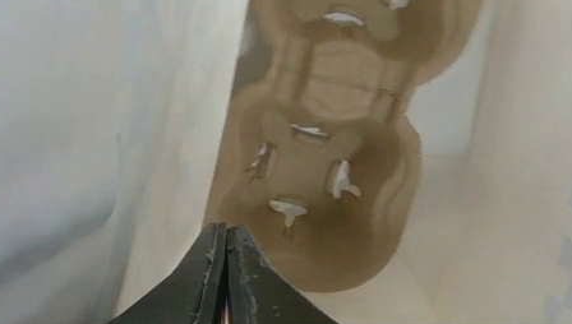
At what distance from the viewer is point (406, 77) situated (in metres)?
0.276

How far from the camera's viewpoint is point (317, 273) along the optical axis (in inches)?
11.36

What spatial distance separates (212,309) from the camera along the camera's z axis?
9.0 centimetres

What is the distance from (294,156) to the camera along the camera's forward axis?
11.73 inches

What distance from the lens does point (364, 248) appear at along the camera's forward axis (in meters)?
0.287

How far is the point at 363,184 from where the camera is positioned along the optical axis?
11.59 inches

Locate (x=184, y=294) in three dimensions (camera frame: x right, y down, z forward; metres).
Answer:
(-0.017, 0.022, 0.092)

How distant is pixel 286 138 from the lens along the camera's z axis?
29.4cm

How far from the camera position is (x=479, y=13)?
10.78 inches

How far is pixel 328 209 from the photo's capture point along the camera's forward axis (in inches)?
11.93
